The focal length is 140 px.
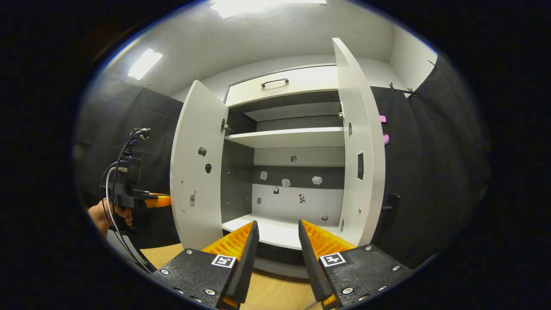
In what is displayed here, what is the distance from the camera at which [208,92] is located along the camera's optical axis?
1.309 feet

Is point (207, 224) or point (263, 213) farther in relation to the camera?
point (263, 213)

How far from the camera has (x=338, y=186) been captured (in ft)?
2.019

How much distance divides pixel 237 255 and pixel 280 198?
0.667 metres

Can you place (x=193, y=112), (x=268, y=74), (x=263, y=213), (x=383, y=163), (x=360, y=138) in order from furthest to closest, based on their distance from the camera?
1. (x=263, y=213)
2. (x=268, y=74)
3. (x=193, y=112)
4. (x=360, y=138)
5. (x=383, y=163)

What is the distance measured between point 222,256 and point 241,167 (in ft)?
2.092

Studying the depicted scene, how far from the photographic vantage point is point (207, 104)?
1.346 feet

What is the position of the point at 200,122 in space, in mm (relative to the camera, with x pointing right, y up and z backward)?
(-254, 136, -395)

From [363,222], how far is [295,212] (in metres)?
0.626

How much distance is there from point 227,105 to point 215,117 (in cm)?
11.4

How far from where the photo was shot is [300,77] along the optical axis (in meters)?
0.438

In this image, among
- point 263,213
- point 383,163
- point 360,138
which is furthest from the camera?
point 263,213

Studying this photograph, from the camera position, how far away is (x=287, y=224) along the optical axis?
62.8 cm

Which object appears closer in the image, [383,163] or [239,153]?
[383,163]

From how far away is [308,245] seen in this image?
0.087m

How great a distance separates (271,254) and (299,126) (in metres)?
0.750

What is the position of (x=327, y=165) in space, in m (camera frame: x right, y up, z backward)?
(0.255, -0.038, -0.650)

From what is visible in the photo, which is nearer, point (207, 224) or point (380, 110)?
point (207, 224)

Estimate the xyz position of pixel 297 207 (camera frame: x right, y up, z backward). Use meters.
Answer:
(0.110, -0.298, -0.682)

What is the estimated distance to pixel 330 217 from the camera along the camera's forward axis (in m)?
0.606

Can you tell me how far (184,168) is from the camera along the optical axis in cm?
33.8

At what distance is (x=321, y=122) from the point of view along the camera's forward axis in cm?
62.2

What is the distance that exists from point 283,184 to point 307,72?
0.624 m
